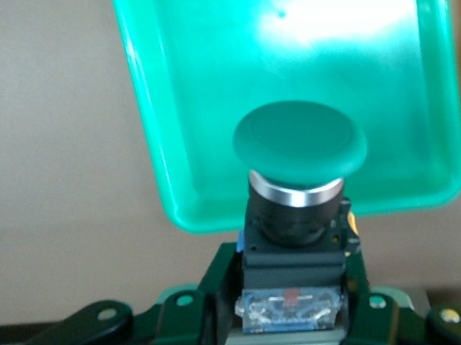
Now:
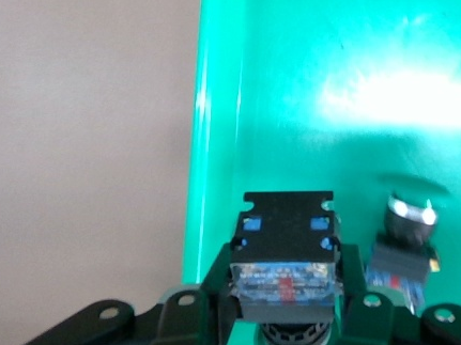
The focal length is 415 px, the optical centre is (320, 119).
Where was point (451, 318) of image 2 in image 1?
on the gripper
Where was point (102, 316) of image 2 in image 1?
on the gripper
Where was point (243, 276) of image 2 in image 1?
moved
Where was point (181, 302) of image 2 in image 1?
on the gripper
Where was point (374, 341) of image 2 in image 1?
on the gripper
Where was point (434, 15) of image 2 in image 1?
out of view
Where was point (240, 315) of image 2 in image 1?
on the gripper
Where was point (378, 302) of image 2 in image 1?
on the gripper
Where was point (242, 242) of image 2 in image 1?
on the gripper
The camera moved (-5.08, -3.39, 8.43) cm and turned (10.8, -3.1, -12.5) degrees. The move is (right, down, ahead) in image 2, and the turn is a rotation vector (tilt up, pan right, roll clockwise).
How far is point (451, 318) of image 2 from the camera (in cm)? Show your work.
Same point in image 1: it moves with the camera, so can't triangulate
Depth by eye: about 10.6 cm
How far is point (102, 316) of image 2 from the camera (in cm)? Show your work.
Same point in image 1: it moves with the camera, so can't triangulate
Depth by eye: about 10.6 cm
